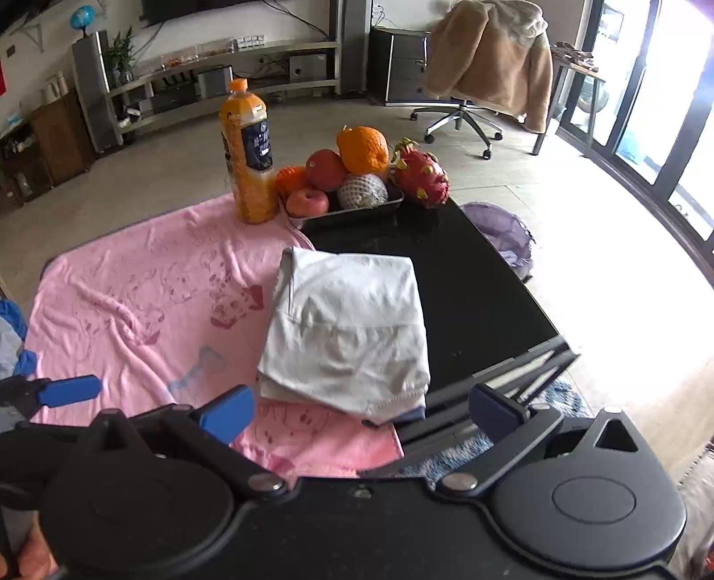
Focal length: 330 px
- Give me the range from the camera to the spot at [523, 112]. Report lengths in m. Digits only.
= 1.36
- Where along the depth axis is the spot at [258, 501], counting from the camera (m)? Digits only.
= 0.05
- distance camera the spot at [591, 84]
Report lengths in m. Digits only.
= 1.80
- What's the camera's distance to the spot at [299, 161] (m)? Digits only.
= 1.52
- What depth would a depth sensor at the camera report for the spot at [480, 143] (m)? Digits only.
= 1.76
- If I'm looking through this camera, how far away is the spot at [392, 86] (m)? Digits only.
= 1.95
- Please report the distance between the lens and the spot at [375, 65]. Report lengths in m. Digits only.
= 1.91
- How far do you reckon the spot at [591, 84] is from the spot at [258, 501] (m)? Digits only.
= 3.23
